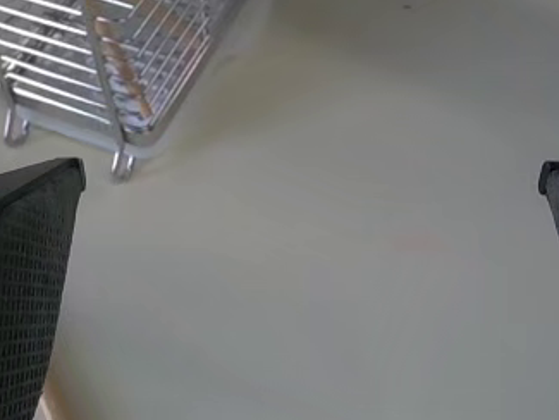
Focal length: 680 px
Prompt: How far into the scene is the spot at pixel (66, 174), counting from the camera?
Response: Approx. 0.10 metres.

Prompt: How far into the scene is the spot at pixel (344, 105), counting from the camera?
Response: Approx. 0.30 metres.

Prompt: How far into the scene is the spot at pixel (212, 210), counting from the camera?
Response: Approx. 0.28 metres.

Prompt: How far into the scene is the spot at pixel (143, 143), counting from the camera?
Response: Approx. 0.28 metres.

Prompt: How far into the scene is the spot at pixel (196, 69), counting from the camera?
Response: Approx. 0.31 metres.

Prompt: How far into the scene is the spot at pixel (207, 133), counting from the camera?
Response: Approx. 0.30 metres.

